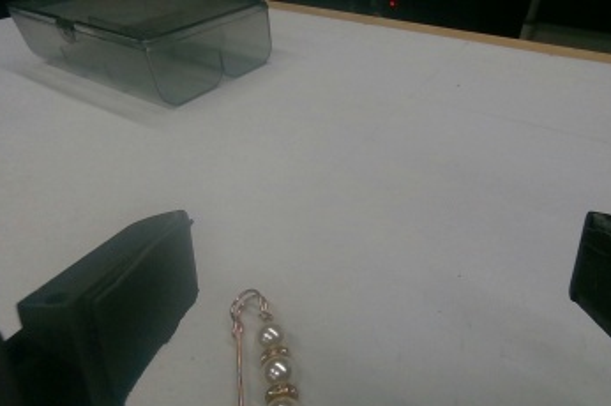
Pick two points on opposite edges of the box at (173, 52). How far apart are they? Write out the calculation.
Real size ≈ 20.6 cm
Endpoints: (36, 52), (269, 52)
Size in the image = 269 - 36 = 233 px
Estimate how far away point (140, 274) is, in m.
0.06
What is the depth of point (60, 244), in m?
0.18
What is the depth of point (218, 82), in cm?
30.7
